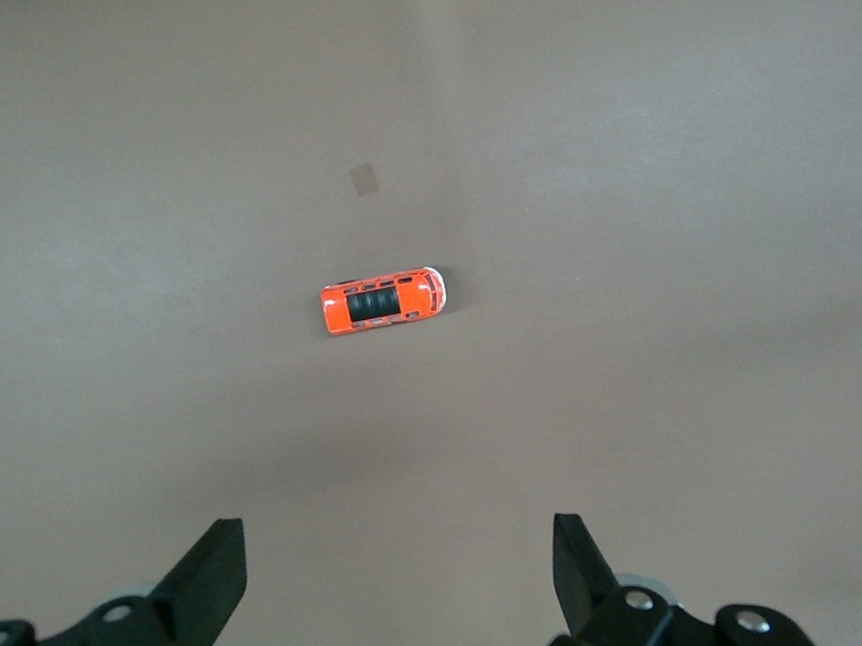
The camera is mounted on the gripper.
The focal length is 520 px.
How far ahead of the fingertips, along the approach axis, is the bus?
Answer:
Roughly 349 mm
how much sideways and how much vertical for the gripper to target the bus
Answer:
Left 41 mm; up 62 mm
